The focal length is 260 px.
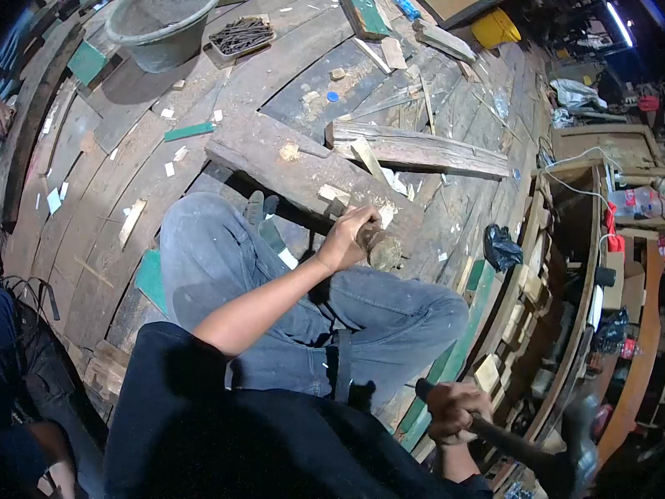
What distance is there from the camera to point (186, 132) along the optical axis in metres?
0.498

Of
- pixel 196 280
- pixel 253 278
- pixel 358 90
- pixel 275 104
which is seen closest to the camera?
pixel 196 280

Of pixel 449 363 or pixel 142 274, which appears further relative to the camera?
pixel 449 363

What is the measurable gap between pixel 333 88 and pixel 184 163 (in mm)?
462

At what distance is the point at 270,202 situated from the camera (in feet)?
1.684

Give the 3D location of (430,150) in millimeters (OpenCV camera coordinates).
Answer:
(315, -316, 730)

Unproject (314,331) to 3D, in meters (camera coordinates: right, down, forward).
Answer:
(-0.039, 0.175, 0.523)

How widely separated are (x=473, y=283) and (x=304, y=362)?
0.762m

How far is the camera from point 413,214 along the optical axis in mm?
661

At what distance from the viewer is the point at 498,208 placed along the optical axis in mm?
1020

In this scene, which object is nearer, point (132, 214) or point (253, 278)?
point (253, 278)

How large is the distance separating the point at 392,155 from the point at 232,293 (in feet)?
1.812

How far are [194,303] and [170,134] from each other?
0.432m

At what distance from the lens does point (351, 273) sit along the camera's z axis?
1.880 ft

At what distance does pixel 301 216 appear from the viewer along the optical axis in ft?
1.948

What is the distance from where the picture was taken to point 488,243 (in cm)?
94.6

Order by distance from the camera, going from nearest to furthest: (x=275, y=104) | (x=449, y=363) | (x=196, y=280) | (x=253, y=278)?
(x=196, y=280)
(x=253, y=278)
(x=275, y=104)
(x=449, y=363)

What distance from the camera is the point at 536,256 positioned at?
1.039 metres

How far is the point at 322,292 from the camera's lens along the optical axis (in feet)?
1.735

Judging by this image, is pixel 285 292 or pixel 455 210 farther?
pixel 455 210

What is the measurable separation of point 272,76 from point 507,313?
1259 mm

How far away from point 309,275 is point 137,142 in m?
0.536

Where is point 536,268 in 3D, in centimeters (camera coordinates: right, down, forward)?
(106.3, 10.4, 101.4)
